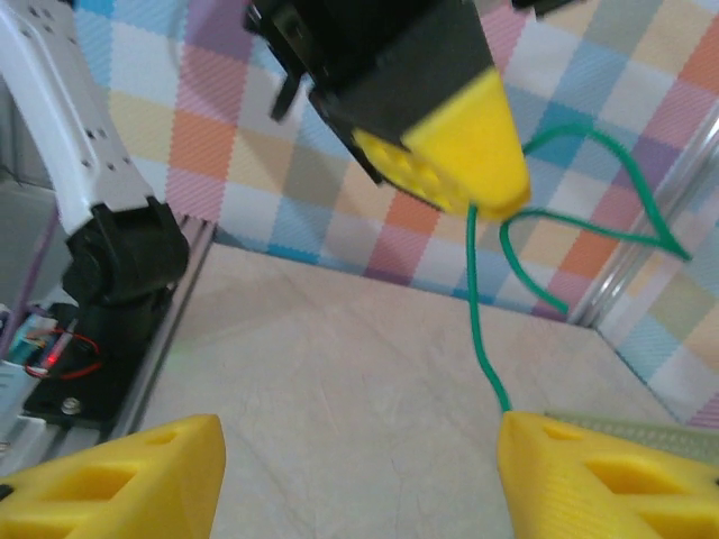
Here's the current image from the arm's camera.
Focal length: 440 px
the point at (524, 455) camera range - 80 mm
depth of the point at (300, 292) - 620 mm
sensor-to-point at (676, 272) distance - 728 mm
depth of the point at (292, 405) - 441 mm
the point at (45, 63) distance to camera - 344 mm
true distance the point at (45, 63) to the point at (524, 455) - 429 mm
